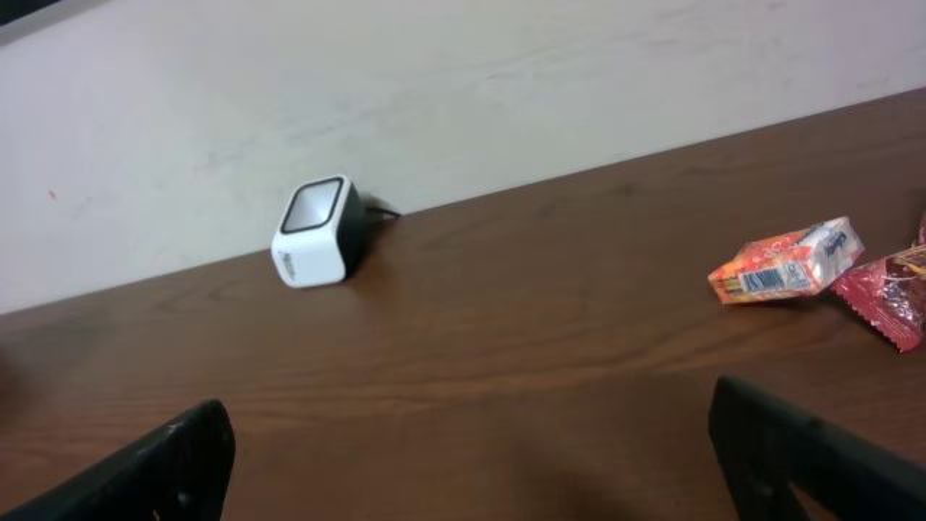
To be in line with the white barcode scanner, the fingertips should slide 15 centimeters left.
The gap between the jaw tips and the colourful crinkly snack bag at (789, 265) is about 28 centimeters.
Along the gripper's pointing direction, the white barcode scanner lies ahead of the fingertips by 39 centimeters.
